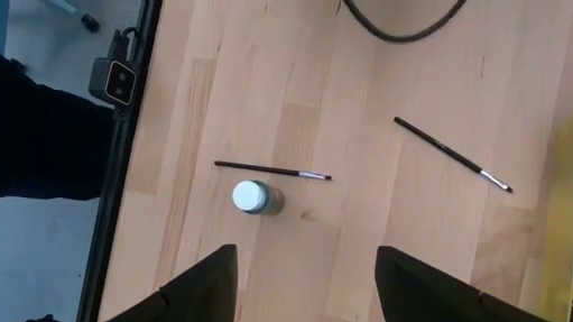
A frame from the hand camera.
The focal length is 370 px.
The gripper's remaining advance to be level with the blue-capped small bottle at x=259, y=200 is 21.3 centimeters.
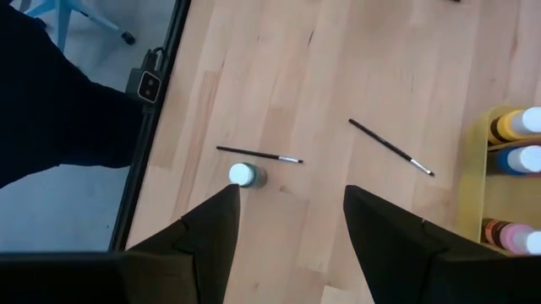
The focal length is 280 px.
The gripper's remaining advance to be level with the yellow tray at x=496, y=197 is 22.5 centimeters.
